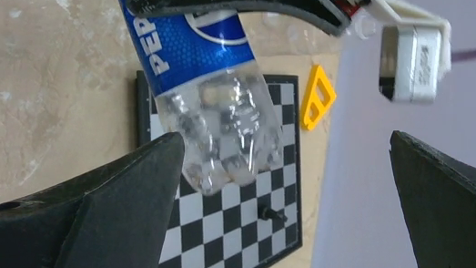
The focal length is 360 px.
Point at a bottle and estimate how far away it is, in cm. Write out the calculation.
Location: (204, 77)
Opposite edges: (133, 42), (218, 12)
Size in the image = sqrt((218 - 133)**2 + (42 - 12)**2) = 90 px
Actual size ~ 5.4 cm
Depth = focal length * actual size / size in the image = 360 * 5.4 / 90 = 21.6 cm
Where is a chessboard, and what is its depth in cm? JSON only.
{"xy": [220, 242], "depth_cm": 50.3}
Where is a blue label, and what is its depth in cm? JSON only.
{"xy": [182, 48], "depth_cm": 20.1}
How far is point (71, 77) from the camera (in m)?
0.369
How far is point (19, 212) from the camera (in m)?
0.067
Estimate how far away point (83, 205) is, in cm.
7.8
